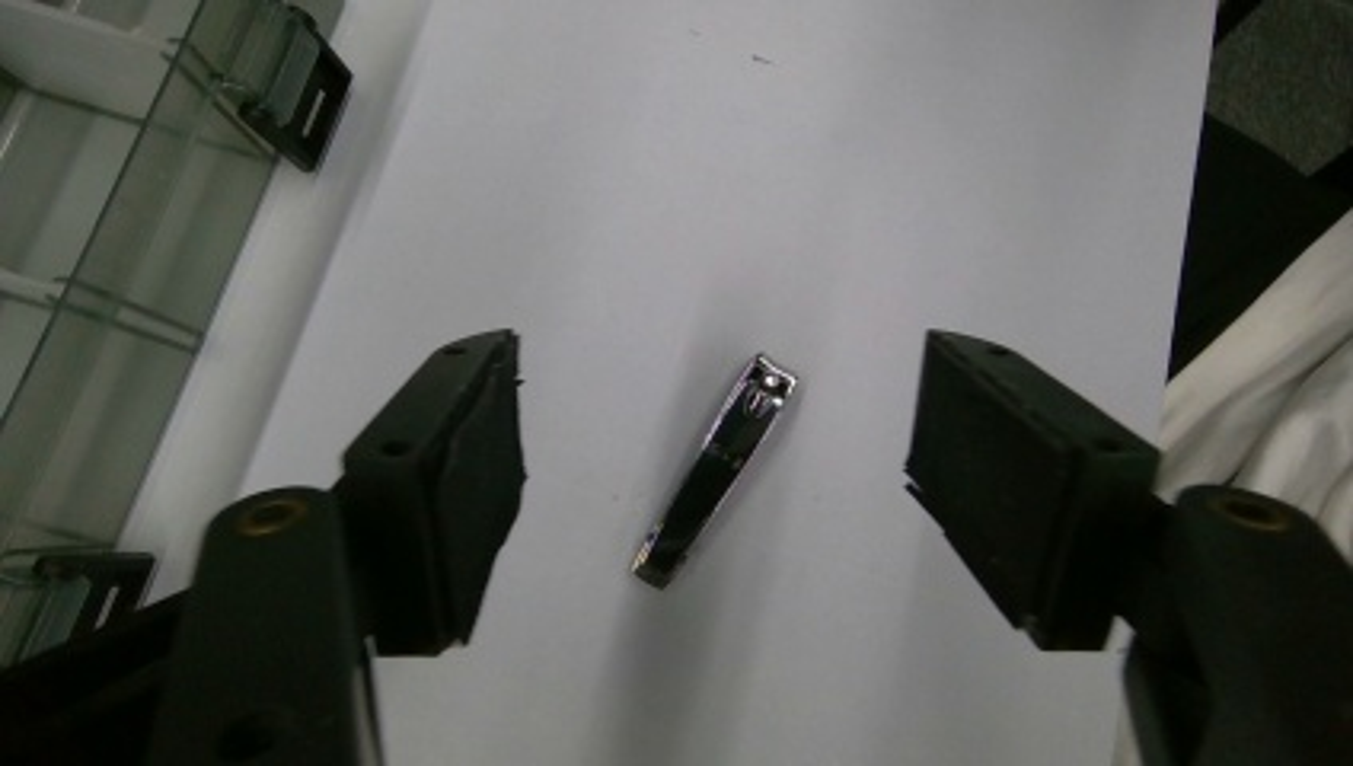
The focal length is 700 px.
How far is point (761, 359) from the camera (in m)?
0.158
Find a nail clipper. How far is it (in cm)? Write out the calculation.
Pixel: (716, 473)
Opposite edges: (647, 583), (778, 364)
Span in pixels = √((778 − 647)² + (583 − 364)²) = 255 px
Physical span ≈ 5.7 cm
Distance from the camera = focal length × physical span / span in pixels = 700 × 5.7 / 255 = 15.6 cm
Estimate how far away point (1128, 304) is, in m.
0.177
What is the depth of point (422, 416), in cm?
7.7
